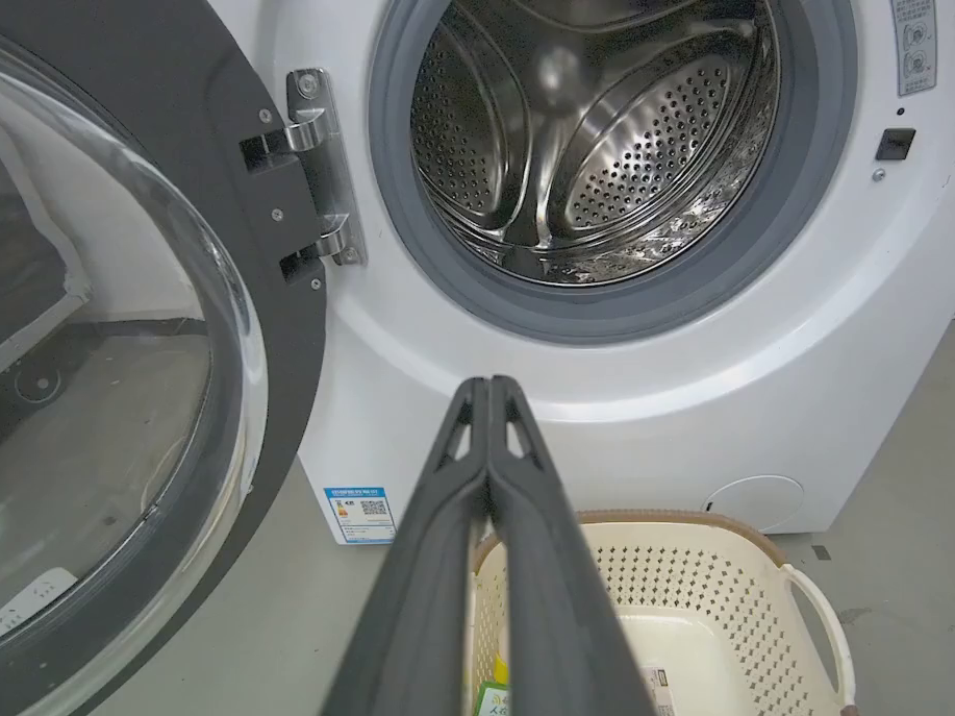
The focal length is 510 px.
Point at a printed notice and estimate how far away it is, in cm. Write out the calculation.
Location: (360, 509)
Opposite edges: (333, 516), (390, 514)
Span in pixels = √((390 − 333)² + (516 − 514)²) = 57 px
Real span ≈ 6.9 cm
Distance = focal length × real span ÷ span in pixels = 510 × 6.9 ÷ 57 = 61.7 cm
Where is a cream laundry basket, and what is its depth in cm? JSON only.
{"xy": [698, 574], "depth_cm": 52.9}
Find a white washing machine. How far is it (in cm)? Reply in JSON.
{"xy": [365, 246], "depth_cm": 40.6}
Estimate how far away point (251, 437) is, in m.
0.275
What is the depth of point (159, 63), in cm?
23.6
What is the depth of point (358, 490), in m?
0.562
